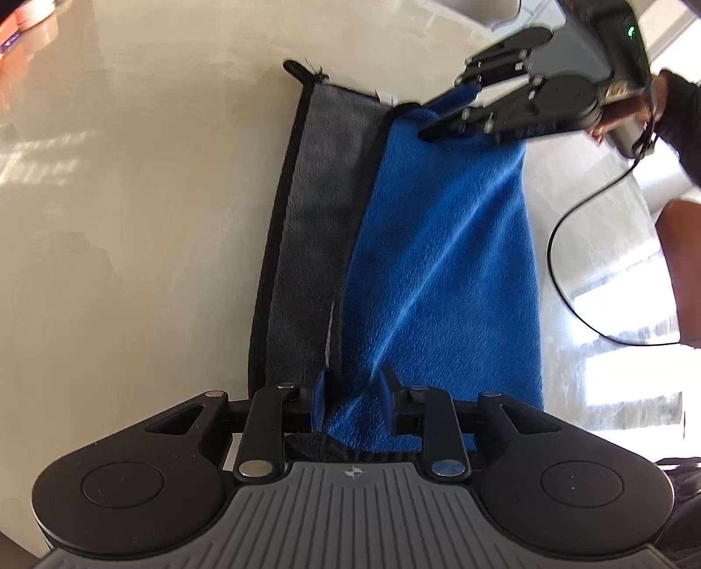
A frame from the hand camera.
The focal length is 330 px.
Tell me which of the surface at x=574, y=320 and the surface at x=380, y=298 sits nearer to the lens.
the surface at x=380, y=298
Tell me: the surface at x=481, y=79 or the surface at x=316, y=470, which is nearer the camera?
the surface at x=316, y=470
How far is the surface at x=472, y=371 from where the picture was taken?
around 16.7 centimetres
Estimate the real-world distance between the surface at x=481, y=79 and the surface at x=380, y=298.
around 20.4 centimetres
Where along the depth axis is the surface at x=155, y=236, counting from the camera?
around 16.5 centimetres
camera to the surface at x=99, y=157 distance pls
around 16.6 centimetres
